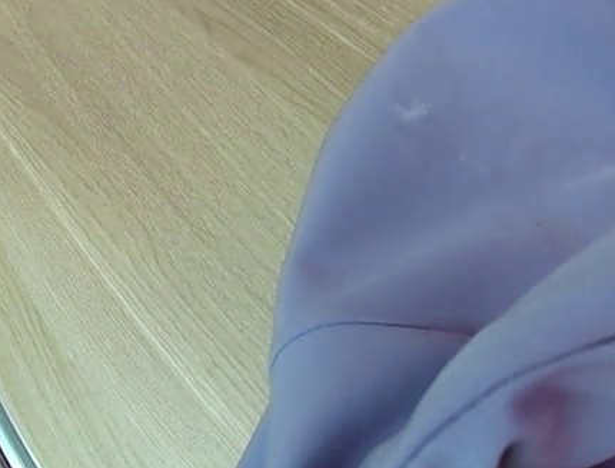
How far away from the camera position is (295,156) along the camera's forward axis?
0.957 ft

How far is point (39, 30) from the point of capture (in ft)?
1.245

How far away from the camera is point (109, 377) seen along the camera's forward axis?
0.282m

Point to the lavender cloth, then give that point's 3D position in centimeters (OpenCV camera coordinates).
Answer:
[497, 143], at (8.3, -4.0, 25.6)

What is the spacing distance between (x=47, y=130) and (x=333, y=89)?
18.2 centimetres

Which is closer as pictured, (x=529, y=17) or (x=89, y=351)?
(x=529, y=17)

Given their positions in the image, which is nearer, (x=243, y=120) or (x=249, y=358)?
(x=249, y=358)

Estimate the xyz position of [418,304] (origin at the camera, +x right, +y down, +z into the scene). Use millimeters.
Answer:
(45, 28, 241)

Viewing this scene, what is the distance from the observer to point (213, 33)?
33.2cm

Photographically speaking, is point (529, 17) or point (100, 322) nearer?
point (529, 17)

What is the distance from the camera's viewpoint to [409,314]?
24.1cm

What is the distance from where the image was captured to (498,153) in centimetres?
25.5

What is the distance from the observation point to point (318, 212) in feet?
0.879

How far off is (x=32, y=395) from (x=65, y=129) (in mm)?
156

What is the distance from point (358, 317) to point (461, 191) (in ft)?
0.230

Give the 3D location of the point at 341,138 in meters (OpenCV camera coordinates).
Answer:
(0.015, -0.044, 0.275)

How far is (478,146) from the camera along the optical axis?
258mm

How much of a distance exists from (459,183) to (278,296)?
0.305ft
